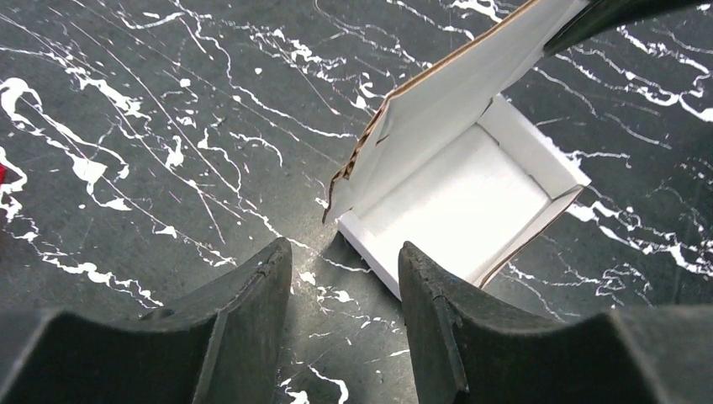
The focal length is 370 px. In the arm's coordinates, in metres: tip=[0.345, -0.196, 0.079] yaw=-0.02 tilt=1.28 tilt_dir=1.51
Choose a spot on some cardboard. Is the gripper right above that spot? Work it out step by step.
Cardboard: pixel (456, 181)
Spot straight below the gripper: (332, 279)
Error right in the picture ≈ 0.079 m
Error up in the picture ≈ 0.063 m
Picture right, in the arm's axes = (cos(yaw), sin(yaw)) = (cos(-0.02), sin(-0.02)) = (1.000, -0.020)
Picture up, in the arm's axes = (-sin(yaw), cos(yaw)) = (0.020, 1.000)
Move = error right * picture right + error up * picture up = 0.079 * (1.000, -0.020) + 0.063 * (0.020, 1.000) = (0.080, 0.061) m
Goal = tip + move = (0.345, -0.196) + (0.080, 0.061) = (0.425, -0.135) m
Length of the move = sqrt(0.080^2 + 0.061^2) = 0.101 m
Lined up (within 0.02 m)? 0.101 >= 0.02, so no
